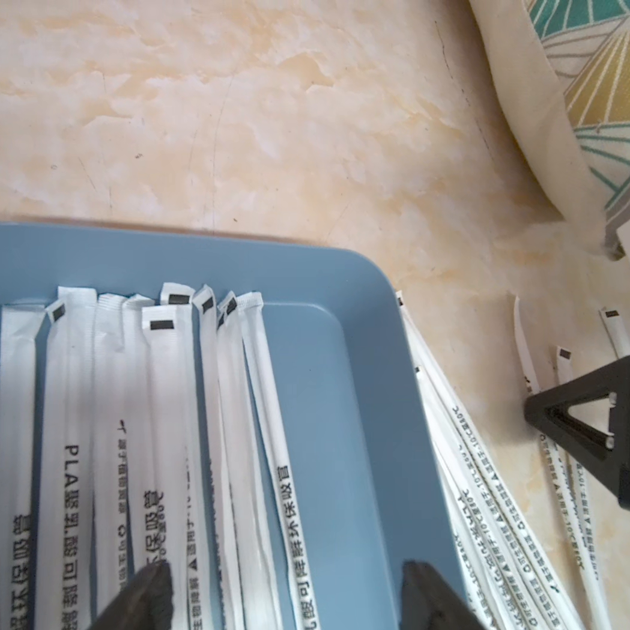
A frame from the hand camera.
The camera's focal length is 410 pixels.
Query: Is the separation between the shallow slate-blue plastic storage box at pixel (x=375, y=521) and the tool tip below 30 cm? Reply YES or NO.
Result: YES
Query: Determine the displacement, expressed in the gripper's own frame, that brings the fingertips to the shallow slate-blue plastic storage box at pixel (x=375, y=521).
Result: right by 4.6 cm / down by 6.8 cm / forward by 7.9 cm
